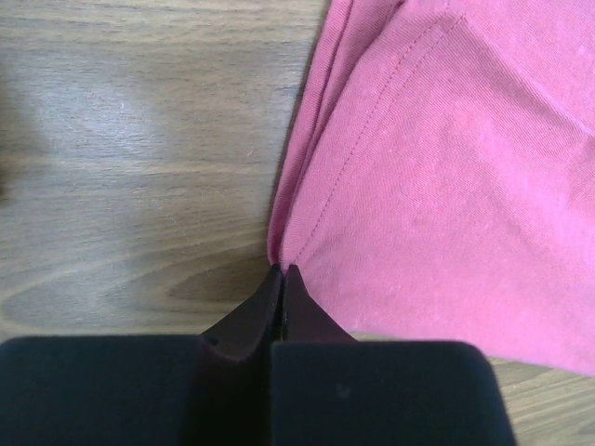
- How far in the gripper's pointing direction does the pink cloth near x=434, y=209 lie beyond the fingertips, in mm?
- 30 mm
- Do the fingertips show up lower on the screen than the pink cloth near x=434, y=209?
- Yes
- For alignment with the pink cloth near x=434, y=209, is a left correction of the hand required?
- No
